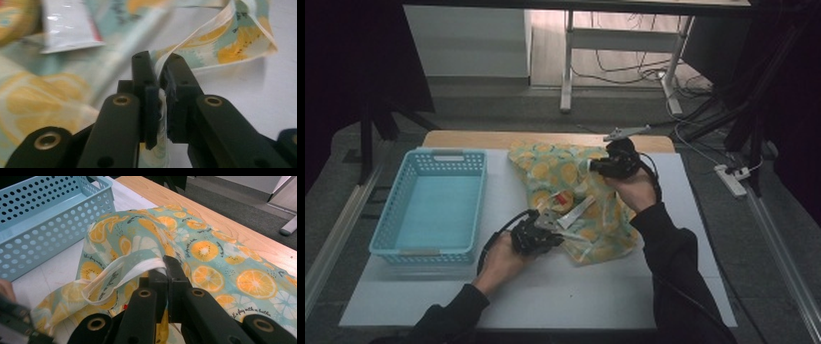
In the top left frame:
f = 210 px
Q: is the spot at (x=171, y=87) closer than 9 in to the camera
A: yes
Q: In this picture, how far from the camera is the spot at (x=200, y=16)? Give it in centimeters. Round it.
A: 14 cm
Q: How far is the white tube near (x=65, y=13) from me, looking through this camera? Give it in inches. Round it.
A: 5 in
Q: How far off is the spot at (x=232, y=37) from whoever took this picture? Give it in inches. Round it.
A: 5 in
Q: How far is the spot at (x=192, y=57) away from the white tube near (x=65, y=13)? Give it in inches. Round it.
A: 3 in
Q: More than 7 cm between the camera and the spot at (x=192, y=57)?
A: yes
